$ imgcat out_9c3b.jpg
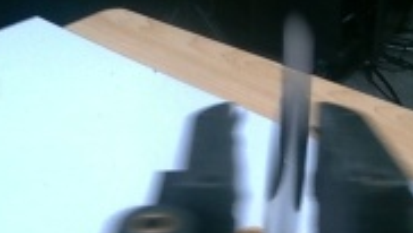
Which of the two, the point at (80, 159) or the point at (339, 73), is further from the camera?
the point at (339, 73)
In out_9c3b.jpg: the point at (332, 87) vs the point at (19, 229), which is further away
the point at (332, 87)
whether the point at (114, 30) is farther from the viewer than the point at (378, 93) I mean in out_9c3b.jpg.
no
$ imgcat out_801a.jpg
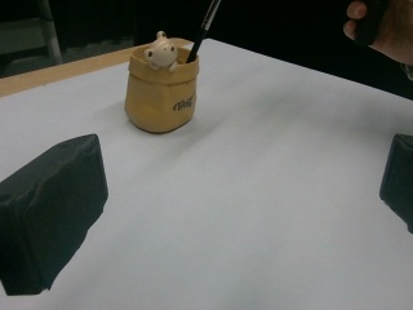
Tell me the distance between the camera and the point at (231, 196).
0.256 metres
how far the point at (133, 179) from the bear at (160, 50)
0.123 metres
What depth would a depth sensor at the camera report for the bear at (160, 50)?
0.265 metres
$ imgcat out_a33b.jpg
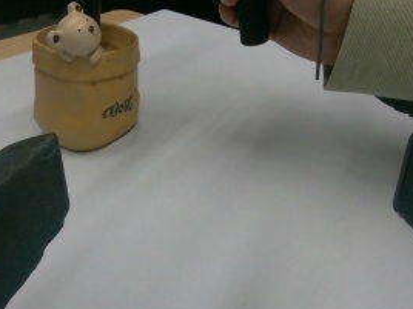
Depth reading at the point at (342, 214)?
0.245 metres
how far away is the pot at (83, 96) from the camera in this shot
0.237 metres
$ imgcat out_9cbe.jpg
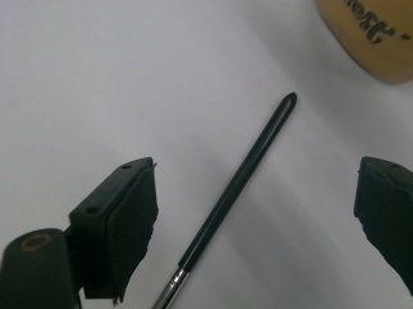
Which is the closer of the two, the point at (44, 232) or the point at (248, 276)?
the point at (44, 232)
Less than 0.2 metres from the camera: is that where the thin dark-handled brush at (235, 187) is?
yes
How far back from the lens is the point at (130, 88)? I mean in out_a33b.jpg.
0.264 metres
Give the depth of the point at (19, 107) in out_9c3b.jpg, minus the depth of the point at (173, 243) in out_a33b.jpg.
0.196 metres
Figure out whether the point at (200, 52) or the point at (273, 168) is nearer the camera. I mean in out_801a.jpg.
the point at (273, 168)
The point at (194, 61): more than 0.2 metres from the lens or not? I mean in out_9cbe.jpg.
no
